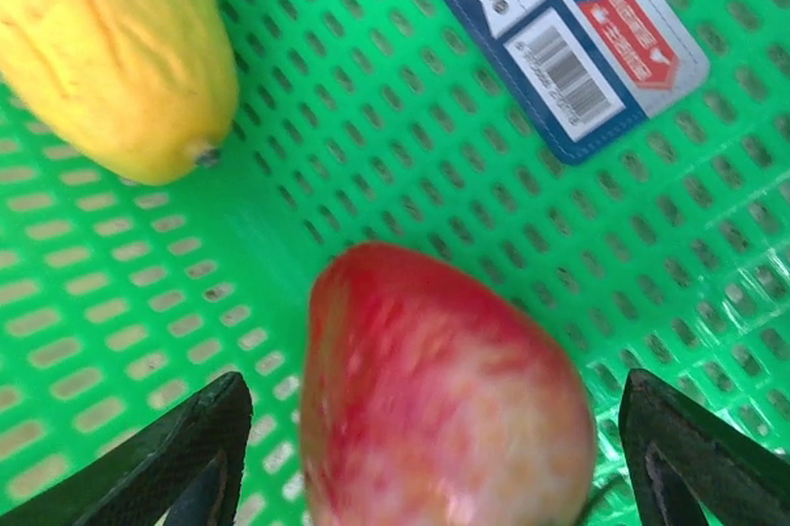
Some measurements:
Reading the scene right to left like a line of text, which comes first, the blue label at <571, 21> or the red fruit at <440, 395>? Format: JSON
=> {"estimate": "the blue label"}
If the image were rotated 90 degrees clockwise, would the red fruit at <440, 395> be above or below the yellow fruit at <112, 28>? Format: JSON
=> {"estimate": "below"}
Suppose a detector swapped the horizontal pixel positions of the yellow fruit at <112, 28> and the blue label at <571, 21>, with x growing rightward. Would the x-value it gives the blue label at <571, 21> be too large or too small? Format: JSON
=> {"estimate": "too small"}
